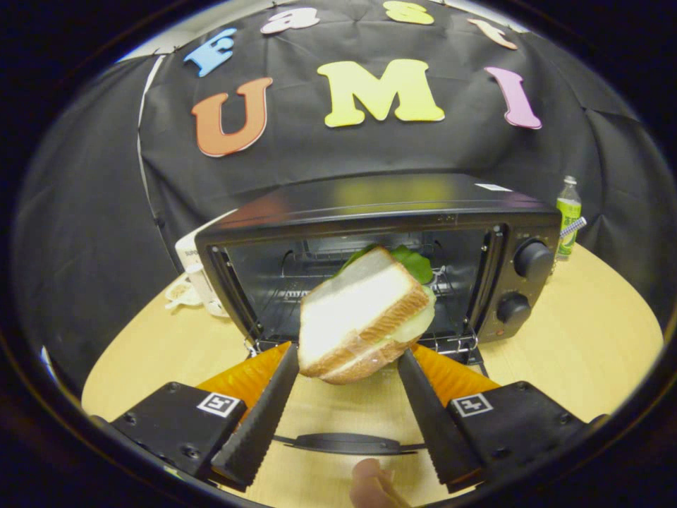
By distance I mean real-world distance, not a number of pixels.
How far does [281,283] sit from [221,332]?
145 millimetres

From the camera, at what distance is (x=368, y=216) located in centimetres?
14.3

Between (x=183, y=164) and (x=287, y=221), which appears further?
(x=183, y=164)

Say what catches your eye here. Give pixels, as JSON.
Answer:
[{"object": "person", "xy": [372, 485]}]

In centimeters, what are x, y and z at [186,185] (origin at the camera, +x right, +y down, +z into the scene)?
(-52.8, -26.9, 61.8)

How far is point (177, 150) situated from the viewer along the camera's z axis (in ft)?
1.85

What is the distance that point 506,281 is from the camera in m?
0.15

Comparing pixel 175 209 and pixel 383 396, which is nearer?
pixel 383 396

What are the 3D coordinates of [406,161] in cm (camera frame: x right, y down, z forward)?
(18.0, -28.9, 54.7)

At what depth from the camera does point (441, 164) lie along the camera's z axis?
532 mm

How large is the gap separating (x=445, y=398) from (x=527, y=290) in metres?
0.15

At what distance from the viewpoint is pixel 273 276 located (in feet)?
0.96

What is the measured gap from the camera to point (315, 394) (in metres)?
0.19

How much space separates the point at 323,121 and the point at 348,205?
1.714ft

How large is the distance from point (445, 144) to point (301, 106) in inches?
16.65

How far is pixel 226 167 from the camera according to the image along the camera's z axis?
59.5cm

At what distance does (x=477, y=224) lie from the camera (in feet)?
0.44

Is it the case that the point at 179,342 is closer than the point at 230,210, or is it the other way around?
the point at 179,342
